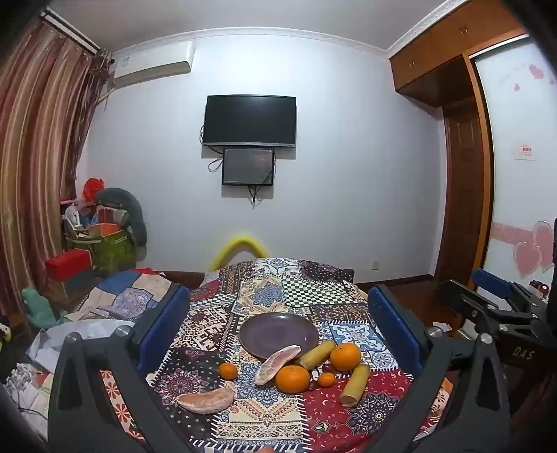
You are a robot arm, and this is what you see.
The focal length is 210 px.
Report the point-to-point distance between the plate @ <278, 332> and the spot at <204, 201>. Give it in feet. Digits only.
4.5
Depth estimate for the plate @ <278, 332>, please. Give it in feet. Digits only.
1.6
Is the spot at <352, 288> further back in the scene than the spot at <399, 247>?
no
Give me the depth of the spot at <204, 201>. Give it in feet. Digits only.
5.4
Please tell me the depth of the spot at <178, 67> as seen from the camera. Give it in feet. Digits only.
4.4
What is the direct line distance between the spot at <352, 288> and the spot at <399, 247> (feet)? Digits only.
4.7
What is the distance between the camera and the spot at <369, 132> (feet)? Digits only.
5.6
